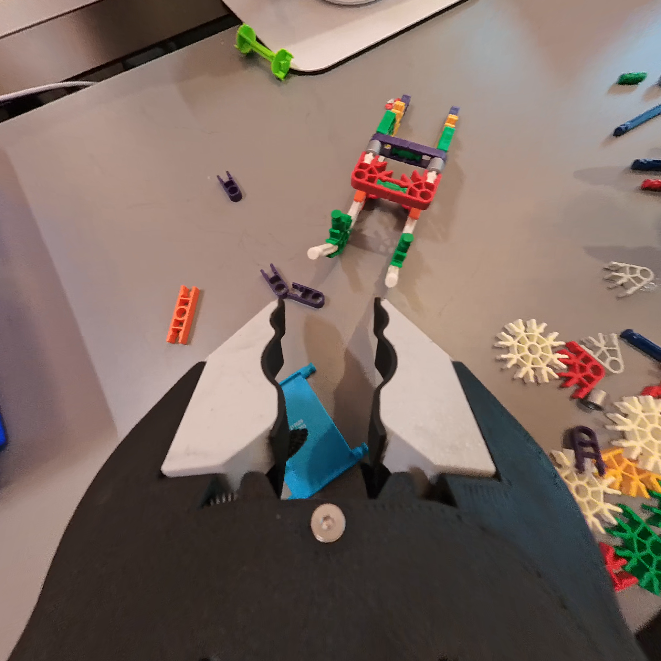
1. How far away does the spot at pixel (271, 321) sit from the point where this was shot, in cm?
The depth is 11.3 centimetres.
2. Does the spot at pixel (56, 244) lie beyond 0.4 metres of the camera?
No
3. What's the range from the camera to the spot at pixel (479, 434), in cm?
6.9 centimetres from the camera.
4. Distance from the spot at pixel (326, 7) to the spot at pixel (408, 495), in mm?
The distance is about 391 millimetres.
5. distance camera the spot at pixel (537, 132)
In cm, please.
21.3 centimetres.
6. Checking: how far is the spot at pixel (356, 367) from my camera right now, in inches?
Close to 6.6 inches.
